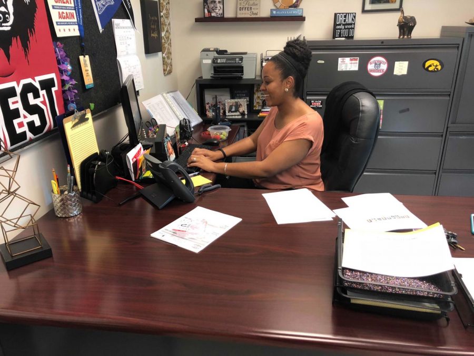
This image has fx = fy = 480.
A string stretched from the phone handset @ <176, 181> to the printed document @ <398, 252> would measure 0.75 m.
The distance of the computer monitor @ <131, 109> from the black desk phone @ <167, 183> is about 0.43 m.
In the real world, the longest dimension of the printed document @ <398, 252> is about 0.28 m.
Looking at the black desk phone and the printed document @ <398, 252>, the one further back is the black desk phone.
